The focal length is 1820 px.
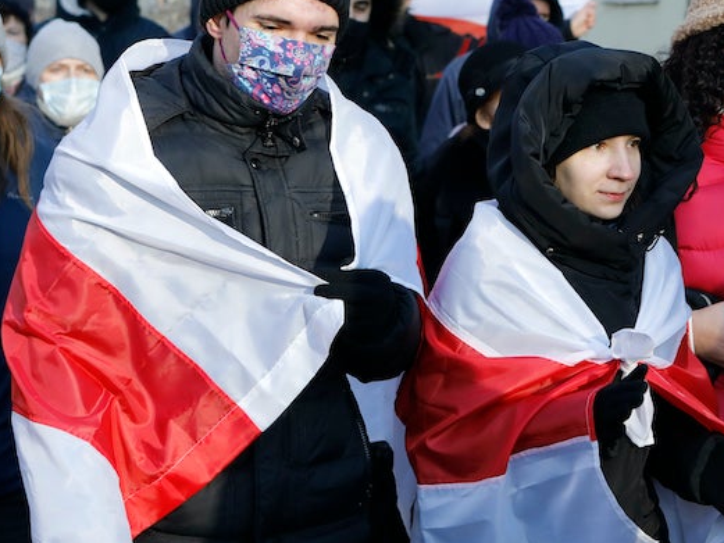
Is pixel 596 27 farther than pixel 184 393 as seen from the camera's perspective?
Yes

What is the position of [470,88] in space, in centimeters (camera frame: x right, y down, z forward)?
(39, -66, 651)

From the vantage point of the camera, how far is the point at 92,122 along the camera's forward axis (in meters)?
3.94

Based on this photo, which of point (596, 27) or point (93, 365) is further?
point (596, 27)

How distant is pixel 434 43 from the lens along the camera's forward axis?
969 centimetres

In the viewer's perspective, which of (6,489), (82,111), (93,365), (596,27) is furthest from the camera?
(596,27)

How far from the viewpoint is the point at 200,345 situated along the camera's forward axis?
3.89m

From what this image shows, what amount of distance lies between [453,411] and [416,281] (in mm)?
331

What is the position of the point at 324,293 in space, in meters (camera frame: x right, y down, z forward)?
(-0.08, 0.05, 3.82)

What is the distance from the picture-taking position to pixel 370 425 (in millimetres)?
4128

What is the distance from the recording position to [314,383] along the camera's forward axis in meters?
3.95

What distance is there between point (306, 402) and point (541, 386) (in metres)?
0.52

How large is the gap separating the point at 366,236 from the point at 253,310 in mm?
307

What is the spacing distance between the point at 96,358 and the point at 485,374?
839mm

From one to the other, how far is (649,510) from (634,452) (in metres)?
0.15

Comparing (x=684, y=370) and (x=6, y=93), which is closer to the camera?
(x=684, y=370)

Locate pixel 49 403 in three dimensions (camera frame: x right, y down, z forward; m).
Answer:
(-0.64, 0.27, 3.73)

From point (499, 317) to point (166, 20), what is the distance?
22275 mm

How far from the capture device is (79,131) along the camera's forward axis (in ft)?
13.0

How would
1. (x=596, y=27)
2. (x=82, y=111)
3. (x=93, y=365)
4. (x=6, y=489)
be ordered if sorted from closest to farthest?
(x=93, y=365) < (x=6, y=489) < (x=82, y=111) < (x=596, y=27)

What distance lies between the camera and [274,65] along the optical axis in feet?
12.8

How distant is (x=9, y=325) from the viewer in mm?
3894

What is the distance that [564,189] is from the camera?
13.6ft
